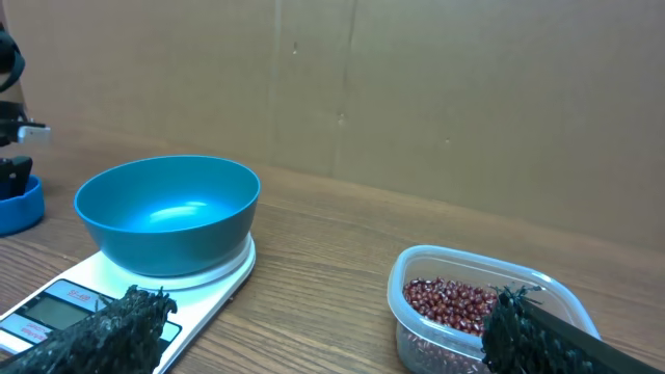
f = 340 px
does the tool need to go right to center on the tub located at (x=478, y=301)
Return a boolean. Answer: True
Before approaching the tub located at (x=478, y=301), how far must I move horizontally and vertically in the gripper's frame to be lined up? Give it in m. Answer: 0.134 m right / 0.152 m down
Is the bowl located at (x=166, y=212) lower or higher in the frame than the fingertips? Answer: Higher
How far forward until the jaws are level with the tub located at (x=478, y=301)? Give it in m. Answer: About 0.162 m
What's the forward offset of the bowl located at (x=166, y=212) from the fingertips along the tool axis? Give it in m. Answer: About 0.271 m
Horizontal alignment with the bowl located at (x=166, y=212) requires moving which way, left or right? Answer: Left
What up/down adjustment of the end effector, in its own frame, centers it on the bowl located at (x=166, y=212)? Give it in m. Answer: 0.121 m down
